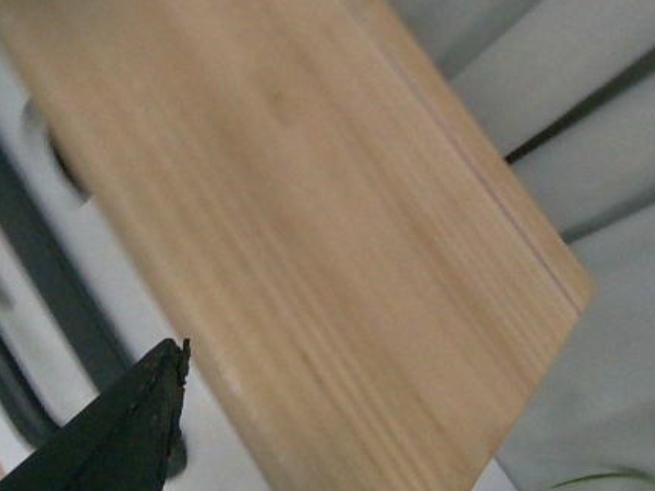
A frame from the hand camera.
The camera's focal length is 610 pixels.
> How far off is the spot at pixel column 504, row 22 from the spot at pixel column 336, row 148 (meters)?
0.192
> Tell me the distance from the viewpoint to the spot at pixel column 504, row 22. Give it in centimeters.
39.6
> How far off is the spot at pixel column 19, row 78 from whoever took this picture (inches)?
7.9
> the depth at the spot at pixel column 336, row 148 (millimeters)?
285
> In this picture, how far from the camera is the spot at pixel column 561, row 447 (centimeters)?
50.9
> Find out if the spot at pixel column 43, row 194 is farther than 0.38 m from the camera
No.
